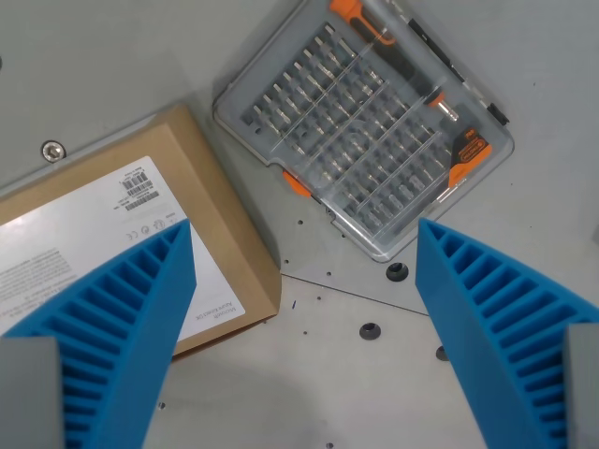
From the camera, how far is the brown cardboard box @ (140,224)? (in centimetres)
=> 36.9 centimetres
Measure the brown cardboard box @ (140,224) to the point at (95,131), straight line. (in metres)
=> 0.087 metres
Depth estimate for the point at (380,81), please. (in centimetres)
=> 37.5 centimetres
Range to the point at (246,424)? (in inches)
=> 20.7 inches
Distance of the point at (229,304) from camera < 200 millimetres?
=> nope
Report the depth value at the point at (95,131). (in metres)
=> 0.406 metres
